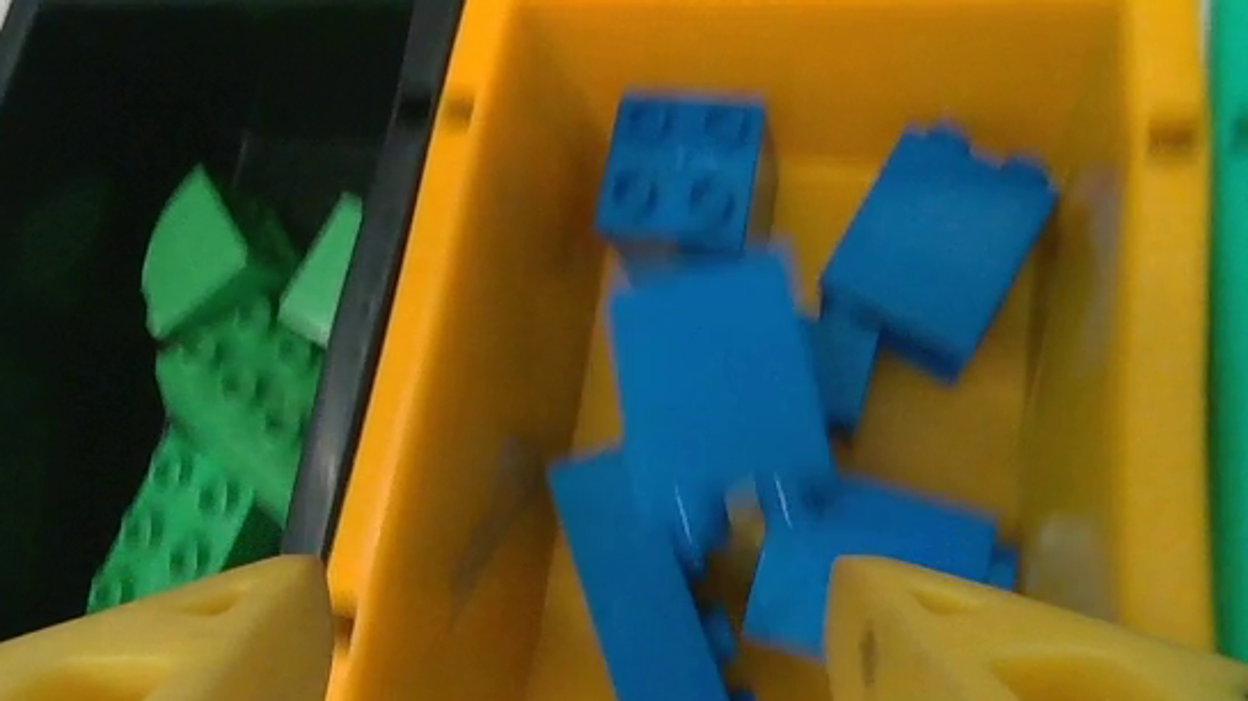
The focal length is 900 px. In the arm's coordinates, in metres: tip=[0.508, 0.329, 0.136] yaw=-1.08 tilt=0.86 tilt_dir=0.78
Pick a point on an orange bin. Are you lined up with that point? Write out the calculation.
Orange bin: at (459, 390)
Going straight down, the gripper lands at: (724, 600)
Offset right in the picture ~ -0.037 m
Offset up in the picture ~ 0.036 m
Picture right, in the arm's axes = (cos(yaw), sin(yaw)) = (cos(-1.08), sin(-1.08)) = (0.471, -0.882)
Picture up, in the arm's axes = (-sin(yaw), cos(yaw)) = (0.882, 0.471)
Move = offset right * picture right + offset up * picture up = -0.037 * (0.471, -0.882) + 0.036 * (0.882, 0.471) = (0.014, 0.050) m
New position = tip + move = (0.508, 0.329) + (0.014, 0.050) = (0.522, 0.379) m
Length of the move = sqrt(0.014**2 + 0.050**2) = 0.052 m
Lined up (within 0.02 m)? 0.052 >= 0.02, so no
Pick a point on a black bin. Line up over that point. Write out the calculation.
Black bin: at (415, 138)
Going straight down, the gripper lands at: (724, 600)
Offset right in the picture ~ -0.041 m
Offset up in the picture ~ 0.080 m
Picture right, in the arm's axes = (cos(yaw), sin(yaw)) = (cos(-1.08), sin(-1.08)) = (0.471, -0.882)
Picture up, in the arm's axes = (-sin(yaw), cos(yaw)) = (0.882, 0.471)
Move = offset right * picture right + offset up * picture up = -0.041 * (0.471, -0.882) + 0.080 * (0.882, 0.471) = (0.051, 0.074) m
New position = tip + move = (0.508, 0.329) + (0.051, 0.074) = (0.559, 0.403) m
Length of the move = sqrt(0.051**2 + 0.074**2) = 0.090 m
Lined up before moving (within 0.02 m)? 0.090 >= 0.02, so no
